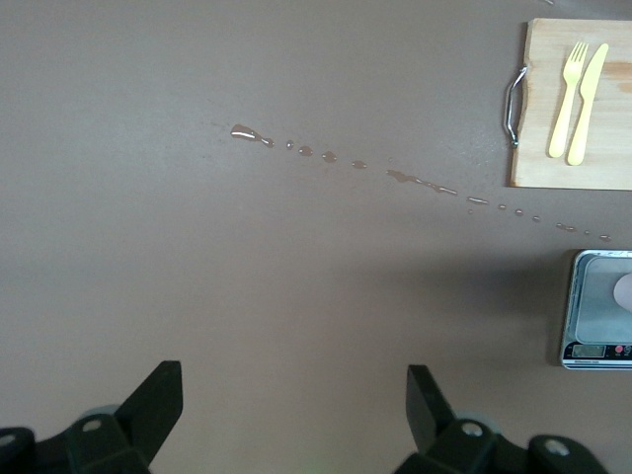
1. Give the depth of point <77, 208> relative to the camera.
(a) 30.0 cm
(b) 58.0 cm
b
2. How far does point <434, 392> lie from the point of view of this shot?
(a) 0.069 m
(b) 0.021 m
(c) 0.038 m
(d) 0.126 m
d
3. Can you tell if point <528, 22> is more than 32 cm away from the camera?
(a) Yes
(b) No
a
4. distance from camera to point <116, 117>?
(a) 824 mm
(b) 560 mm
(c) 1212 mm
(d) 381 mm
b
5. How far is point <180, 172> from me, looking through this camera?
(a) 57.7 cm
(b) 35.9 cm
a
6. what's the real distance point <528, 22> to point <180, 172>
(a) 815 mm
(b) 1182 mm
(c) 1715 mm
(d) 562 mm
d
